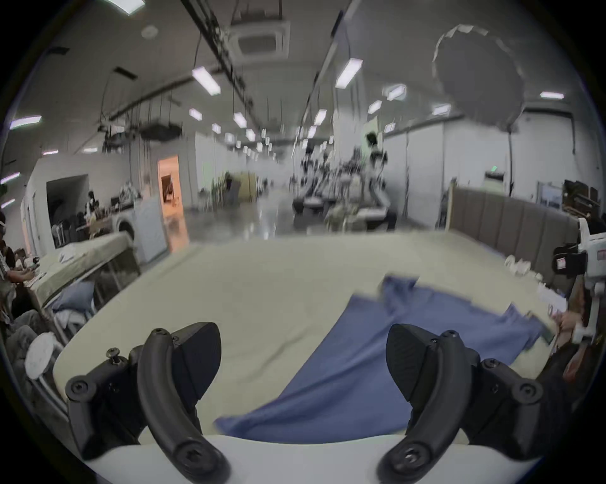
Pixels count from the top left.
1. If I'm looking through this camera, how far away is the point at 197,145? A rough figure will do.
Roughly 222 in
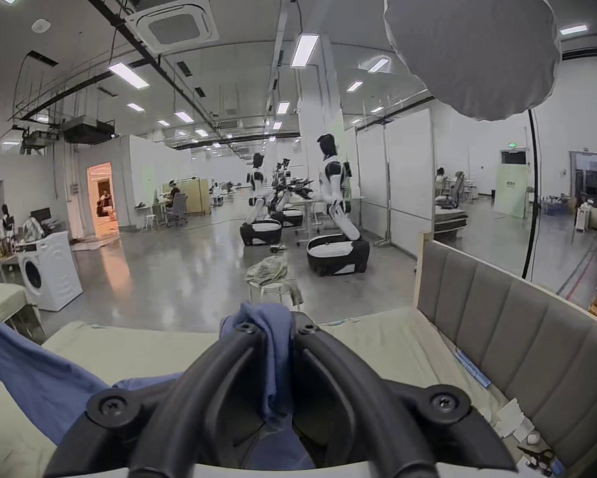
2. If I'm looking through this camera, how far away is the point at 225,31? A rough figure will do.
Roughly 152 in
